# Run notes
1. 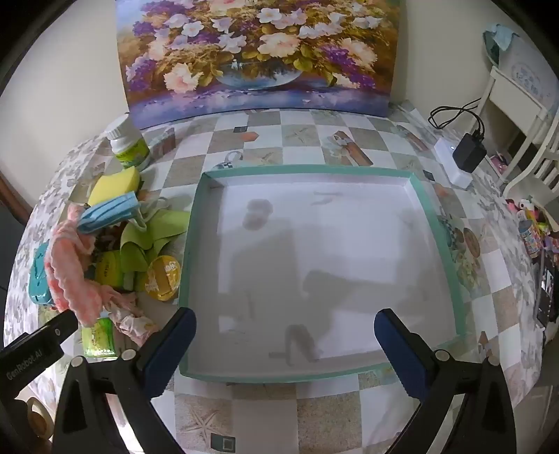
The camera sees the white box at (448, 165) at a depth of 30.8 cm.
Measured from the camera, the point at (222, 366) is 17.9 cm away.
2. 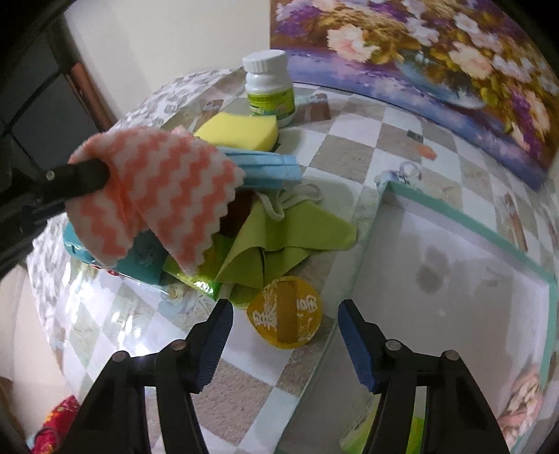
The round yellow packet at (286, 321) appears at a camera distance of 14.2 cm.
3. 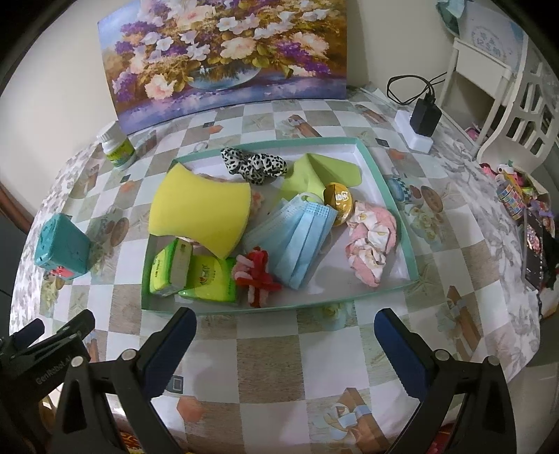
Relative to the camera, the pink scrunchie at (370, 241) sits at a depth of 19.9 cm.
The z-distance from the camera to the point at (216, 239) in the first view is 24.1 cm.
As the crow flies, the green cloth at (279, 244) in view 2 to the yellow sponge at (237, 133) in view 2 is 14.4 cm.
